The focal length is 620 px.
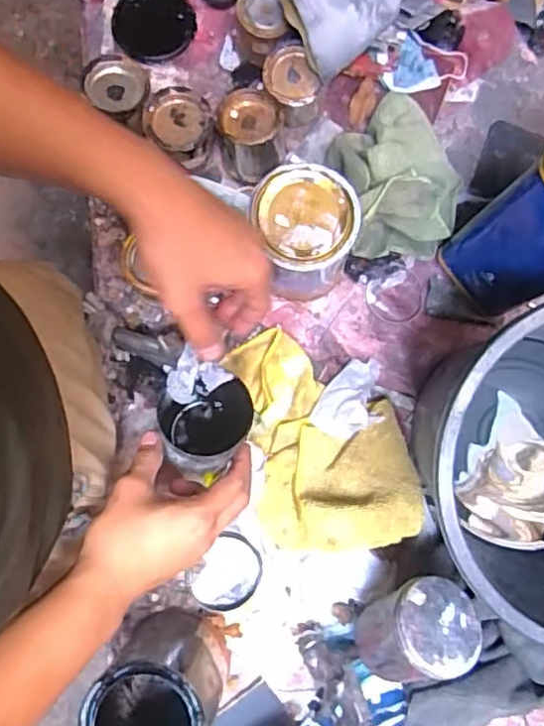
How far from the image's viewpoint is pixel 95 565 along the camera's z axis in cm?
44.9

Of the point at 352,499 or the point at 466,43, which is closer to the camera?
the point at 352,499

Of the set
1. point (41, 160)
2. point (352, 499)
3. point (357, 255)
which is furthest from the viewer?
point (357, 255)

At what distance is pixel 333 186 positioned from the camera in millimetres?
586

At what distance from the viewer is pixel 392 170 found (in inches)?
26.73

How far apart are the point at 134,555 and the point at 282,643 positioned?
0.278 m

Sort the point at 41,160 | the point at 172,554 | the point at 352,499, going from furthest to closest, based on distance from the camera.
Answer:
the point at 352,499
the point at 172,554
the point at 41,160

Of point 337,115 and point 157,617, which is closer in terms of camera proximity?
point 157,617

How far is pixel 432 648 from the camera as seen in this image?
52.1 centimetres

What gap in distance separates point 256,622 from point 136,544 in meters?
0.254

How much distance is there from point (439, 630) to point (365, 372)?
0.863 ft

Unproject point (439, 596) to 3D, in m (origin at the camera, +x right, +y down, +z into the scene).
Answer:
(0.148, 0.205, 0.550)

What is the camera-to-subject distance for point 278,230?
578 millimetres

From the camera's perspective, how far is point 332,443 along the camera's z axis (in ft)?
2.124

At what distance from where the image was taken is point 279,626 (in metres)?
0.662

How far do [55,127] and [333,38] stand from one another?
0.414m

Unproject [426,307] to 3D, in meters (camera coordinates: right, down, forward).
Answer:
(0.180, -0.065, 0.715)

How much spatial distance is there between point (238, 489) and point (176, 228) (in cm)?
23.1

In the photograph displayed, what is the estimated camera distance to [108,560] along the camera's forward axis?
45.3 centimetres

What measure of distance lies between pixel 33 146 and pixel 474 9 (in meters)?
0.582

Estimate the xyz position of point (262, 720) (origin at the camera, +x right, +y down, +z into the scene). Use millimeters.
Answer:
(-9, 365, 646)

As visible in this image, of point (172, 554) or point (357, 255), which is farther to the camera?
point (357, 255)

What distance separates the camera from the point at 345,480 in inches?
24.93
